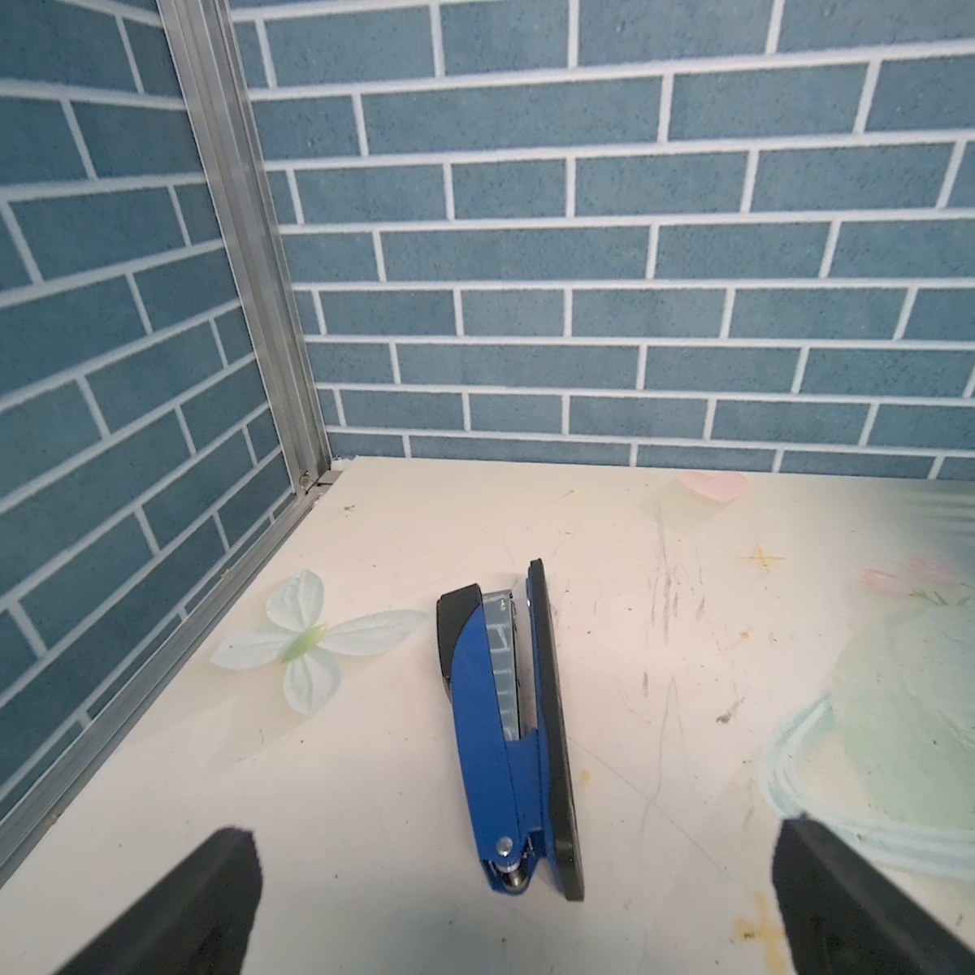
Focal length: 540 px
**Question:** how wide the stapler at (492, 627) is? Roughly is fine.
**Answer:** Approx. 46 millimeters

**Question:** What is the maximum extent of the stapler at (492, 627)? Roughly is fine.
**Answer:** Approx. 132 millimeters

**Question:** What depth would a depth sensor at the camera report for the stapler at (492, 627)? Roughly is fine.
**Answer:** Approx. 278 millimeters

